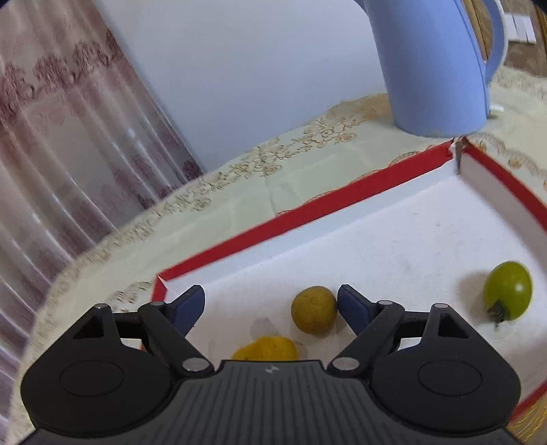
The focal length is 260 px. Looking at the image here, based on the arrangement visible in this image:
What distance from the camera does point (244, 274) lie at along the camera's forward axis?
9.01 inches

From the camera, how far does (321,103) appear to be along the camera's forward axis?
946mm

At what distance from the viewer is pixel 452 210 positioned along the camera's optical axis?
17.2cm

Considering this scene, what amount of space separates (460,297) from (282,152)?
1.099 feet

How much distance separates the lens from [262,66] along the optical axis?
2.840ft

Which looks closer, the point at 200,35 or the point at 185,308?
the point at 185,308

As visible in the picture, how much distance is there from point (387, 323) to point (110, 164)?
1062mm

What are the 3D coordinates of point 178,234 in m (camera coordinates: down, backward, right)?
(0.011, -0.354, -0.135)

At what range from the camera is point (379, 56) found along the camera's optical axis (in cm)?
25.8

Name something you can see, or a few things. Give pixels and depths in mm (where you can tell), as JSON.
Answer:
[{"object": "yellow fruit", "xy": [265, 347], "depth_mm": 142}, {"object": "round brownish-yellow fruit", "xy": [314, 310], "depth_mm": 149}, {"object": "red-rimmed white tray", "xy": [342, 192], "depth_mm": 206}, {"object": "green tomato", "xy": [508, 290]}]

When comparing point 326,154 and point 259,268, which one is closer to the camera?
point 259,268

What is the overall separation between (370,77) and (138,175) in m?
1.045

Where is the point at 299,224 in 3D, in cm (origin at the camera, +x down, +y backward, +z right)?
(-0.3, -21.7, 2.4)

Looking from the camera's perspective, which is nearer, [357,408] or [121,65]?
[357,408]

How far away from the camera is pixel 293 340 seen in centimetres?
16.4

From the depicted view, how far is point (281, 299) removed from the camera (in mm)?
193

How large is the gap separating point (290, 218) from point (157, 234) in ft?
0.866

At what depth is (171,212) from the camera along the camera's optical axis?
1.375 feet
